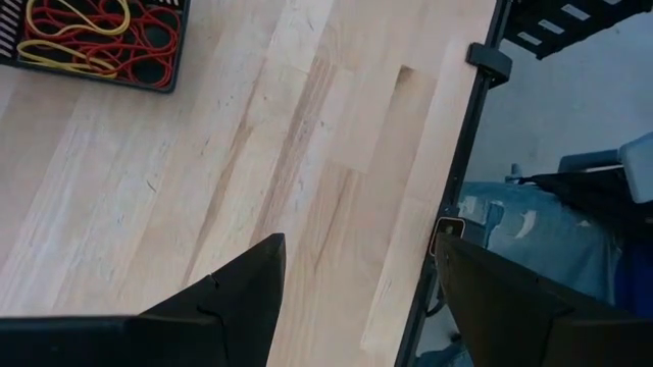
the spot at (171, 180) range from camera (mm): 309
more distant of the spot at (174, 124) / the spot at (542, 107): spot at (542, 107)
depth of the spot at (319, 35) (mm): 348
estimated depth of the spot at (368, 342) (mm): 343
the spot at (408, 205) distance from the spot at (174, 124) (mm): 251
